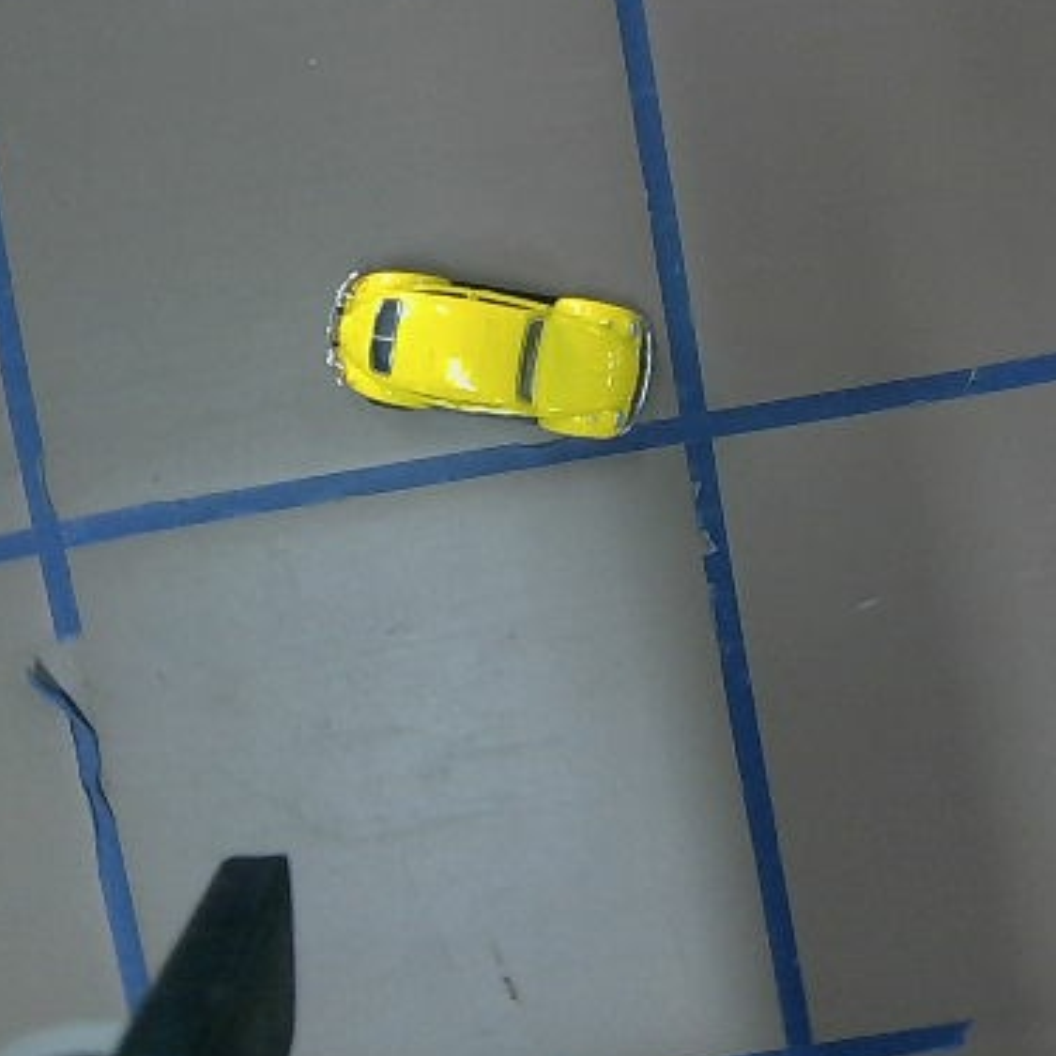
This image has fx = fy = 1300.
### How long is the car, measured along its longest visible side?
My estimate is 114 millimetres.

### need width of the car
About 44 millimetres, judging by the image.

